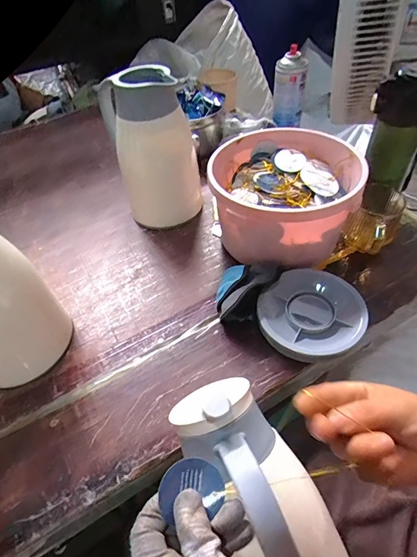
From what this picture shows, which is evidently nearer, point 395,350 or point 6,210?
point 395,350

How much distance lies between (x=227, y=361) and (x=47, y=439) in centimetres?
23.2

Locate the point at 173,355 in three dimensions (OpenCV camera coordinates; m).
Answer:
(-0.046, 0.103, 0.470)

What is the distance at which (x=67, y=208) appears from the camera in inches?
28.07

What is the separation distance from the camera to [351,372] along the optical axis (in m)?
0.585

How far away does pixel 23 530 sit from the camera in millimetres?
351

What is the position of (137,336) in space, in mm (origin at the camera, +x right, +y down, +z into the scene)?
(-101, 81, 496)

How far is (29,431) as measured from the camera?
0.418 meters

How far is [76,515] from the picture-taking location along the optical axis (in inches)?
14.22

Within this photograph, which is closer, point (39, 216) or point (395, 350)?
point (395, 350)

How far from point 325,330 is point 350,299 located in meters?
0.057

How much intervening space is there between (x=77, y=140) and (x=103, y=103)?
0.344 metres

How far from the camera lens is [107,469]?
1.260 ft

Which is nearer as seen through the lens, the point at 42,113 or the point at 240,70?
the point at 240,70

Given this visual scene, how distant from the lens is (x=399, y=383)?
573 mm

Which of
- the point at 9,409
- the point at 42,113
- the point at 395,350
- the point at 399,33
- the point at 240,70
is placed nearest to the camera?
the point at 9,409

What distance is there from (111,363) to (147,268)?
6.79 inches

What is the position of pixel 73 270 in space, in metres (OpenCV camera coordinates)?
(-0.228, -0.014, 0.594)

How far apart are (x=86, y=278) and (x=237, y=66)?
958mm

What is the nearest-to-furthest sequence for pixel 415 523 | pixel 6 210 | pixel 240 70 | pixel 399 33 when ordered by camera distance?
pixel 415 523, pixel 399 33, pixel 6 210, pixel 240 70

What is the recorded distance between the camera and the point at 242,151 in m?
0.591

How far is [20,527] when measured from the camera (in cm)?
35.2

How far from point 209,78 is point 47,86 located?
168.5 cm
